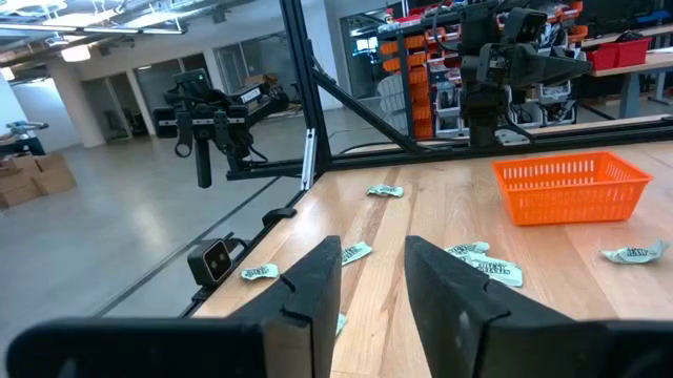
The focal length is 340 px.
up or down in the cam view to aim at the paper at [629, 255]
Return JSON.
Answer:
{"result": "down"}
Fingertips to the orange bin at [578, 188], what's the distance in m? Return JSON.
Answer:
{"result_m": 0.385}
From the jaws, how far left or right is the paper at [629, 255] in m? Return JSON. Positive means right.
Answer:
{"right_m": 0.276}
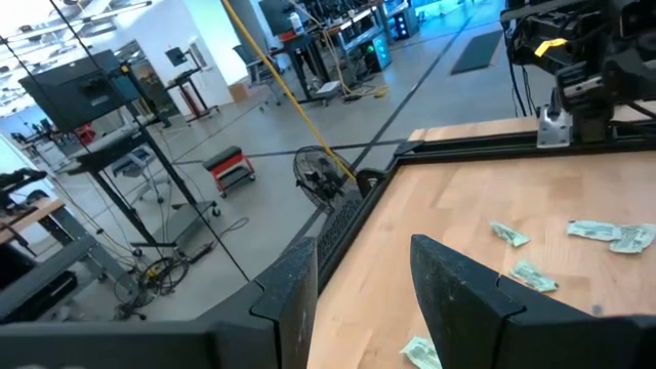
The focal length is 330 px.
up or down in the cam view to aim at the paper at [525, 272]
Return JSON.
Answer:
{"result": "down"}
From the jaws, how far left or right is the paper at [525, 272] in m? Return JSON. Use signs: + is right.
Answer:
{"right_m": 0.242}
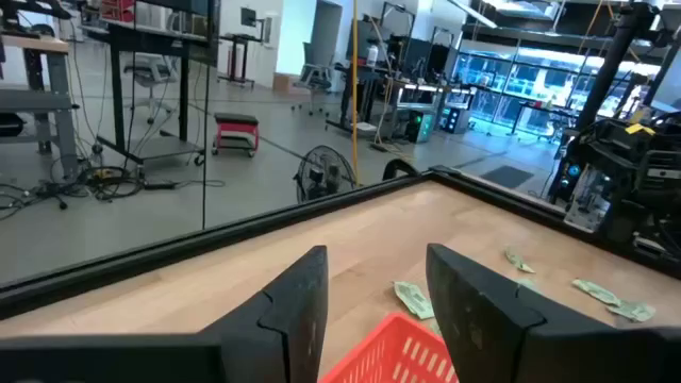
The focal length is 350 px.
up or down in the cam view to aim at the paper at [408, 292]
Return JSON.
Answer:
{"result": "down"}
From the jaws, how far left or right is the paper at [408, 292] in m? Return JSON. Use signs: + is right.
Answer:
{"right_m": 0.062}
